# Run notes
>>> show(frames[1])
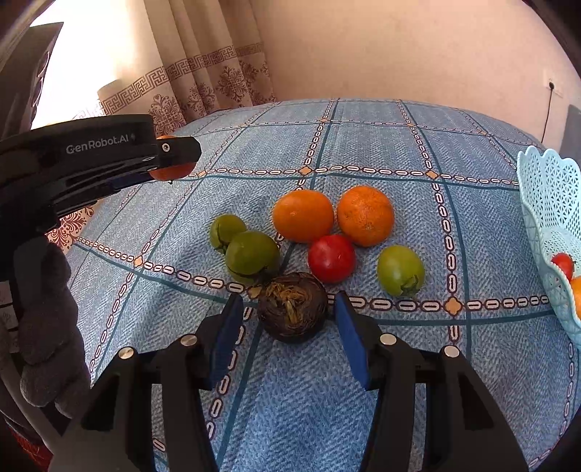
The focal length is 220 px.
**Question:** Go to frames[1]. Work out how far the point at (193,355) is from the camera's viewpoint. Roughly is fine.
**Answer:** approximately 69 mm

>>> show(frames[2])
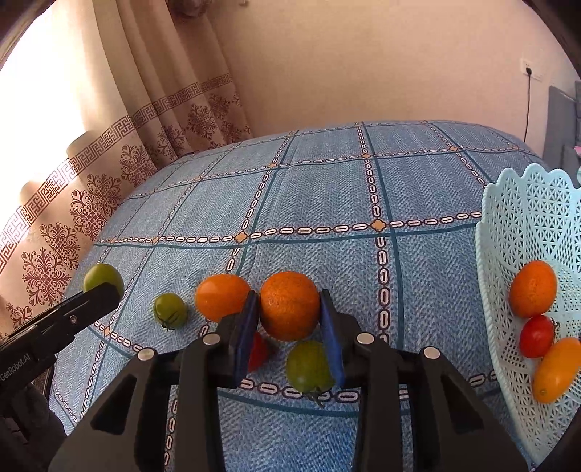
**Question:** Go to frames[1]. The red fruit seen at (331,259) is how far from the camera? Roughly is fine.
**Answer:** approximately 125 mm

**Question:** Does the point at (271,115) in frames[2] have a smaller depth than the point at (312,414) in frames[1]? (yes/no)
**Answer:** no

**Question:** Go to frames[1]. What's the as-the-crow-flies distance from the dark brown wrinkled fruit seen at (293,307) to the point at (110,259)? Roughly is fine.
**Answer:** approximately 224 mm

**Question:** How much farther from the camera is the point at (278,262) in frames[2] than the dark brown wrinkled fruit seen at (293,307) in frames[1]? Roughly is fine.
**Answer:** 76 mm

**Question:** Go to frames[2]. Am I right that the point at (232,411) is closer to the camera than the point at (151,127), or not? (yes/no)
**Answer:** yes

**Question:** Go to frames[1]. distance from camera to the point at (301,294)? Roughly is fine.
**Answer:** approximately 115 mm

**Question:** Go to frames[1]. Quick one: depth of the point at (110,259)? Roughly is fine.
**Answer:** approximately 196 mm

